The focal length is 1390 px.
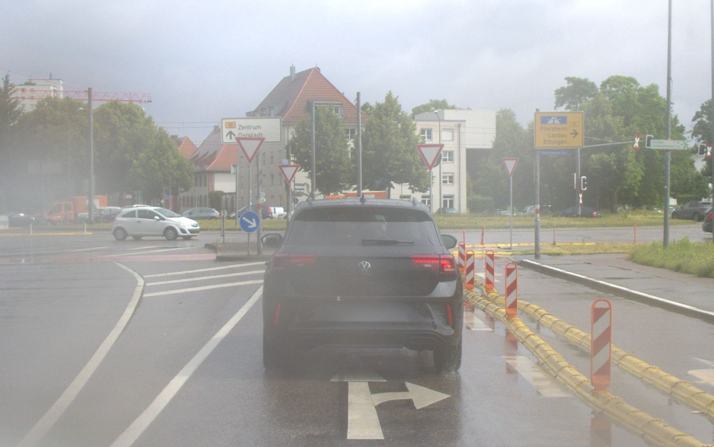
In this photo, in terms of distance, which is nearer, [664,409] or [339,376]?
[664,409]

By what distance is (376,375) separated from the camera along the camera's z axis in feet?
38.6

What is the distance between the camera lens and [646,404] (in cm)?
1037

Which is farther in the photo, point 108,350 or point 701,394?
point 108,350

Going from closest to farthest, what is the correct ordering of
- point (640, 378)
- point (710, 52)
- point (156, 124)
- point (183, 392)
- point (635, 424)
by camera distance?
point (635, 424), point (183, 392), point (640, 378), point (710, 52), point (156, 124)

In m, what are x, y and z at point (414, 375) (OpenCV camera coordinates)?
(0.49, 1.28, 11.78)

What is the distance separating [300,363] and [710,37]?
9.71m

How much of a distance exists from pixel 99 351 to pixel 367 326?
13.7 ft

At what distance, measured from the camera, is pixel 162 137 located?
4164 cm

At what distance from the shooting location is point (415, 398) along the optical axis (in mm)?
11411

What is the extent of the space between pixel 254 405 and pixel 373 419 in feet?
5.93

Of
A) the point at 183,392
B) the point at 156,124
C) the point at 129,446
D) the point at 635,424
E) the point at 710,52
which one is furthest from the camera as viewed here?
the point at 156,124

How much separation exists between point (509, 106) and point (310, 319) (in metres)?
31.3

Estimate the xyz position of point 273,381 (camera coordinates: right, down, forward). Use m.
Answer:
(-0.70, 1.31, 11.62)

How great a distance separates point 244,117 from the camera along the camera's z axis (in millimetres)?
42044

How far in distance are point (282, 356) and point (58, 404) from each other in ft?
6.42

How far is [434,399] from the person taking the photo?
11454 millimetres

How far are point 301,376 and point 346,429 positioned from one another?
2.34m

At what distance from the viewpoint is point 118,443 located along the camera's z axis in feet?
28.6

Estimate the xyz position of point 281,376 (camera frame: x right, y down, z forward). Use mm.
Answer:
(-631, 1276, 11690)

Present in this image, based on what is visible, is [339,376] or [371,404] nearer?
[371,404]

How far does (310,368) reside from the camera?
38.1ft

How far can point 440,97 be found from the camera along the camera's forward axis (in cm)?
4241
